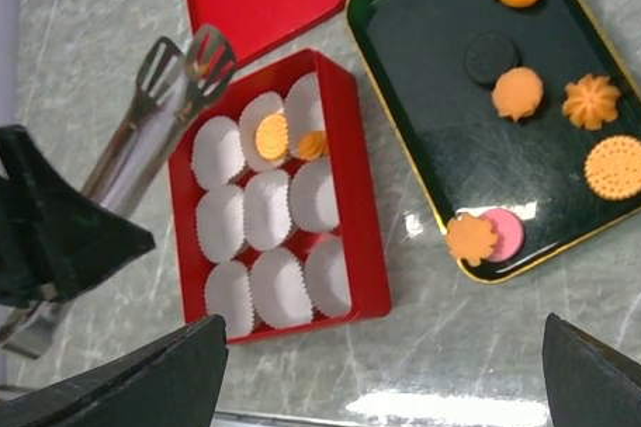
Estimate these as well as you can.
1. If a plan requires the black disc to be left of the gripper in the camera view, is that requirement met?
no
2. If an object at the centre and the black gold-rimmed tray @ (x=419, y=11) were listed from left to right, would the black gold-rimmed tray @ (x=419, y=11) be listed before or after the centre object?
after
